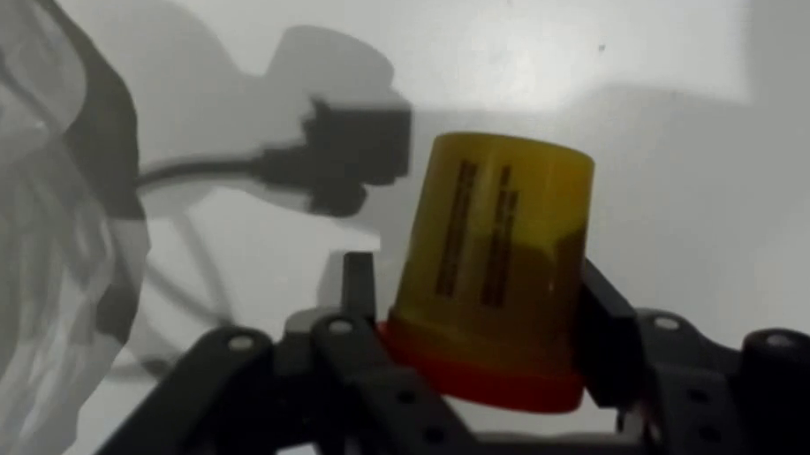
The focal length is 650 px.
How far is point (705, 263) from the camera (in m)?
0.277
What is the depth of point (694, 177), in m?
0.262
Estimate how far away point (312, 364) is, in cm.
12.0
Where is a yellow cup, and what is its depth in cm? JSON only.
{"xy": [483, 312], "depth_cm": 13.7}
